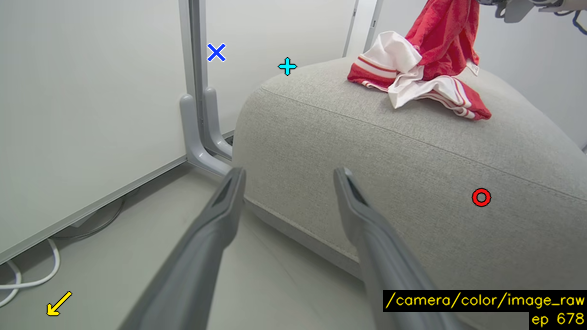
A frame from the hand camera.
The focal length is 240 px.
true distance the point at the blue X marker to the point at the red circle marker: 0.625 m.
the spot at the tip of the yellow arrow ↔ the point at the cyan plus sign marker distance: 0.924 m.
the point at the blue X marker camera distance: 0.596 m.
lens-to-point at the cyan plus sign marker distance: 0.918 m.
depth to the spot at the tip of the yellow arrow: 0.362 m.
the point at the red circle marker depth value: 0.255 m.
